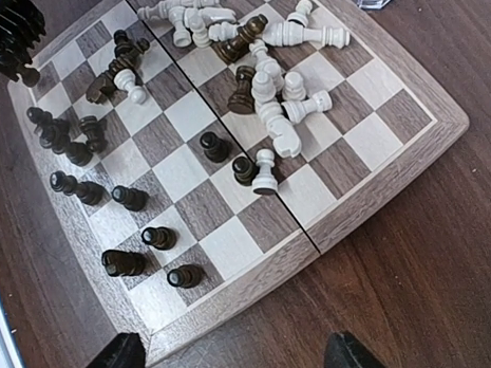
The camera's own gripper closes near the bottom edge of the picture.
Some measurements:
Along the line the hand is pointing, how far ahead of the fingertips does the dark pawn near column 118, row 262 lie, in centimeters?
9.7 cm
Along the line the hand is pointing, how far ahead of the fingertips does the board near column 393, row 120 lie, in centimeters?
15.5 cm
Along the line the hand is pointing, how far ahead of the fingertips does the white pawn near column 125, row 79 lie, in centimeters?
19.5 cm
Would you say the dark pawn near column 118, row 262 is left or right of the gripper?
left
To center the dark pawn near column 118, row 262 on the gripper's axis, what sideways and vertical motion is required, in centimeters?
left: 6.7 cm, down: 4.8 cm
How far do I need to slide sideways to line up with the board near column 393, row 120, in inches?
right: 4.3 in
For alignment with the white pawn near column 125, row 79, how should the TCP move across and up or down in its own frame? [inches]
left: 3.1 in, up: 1.6 in
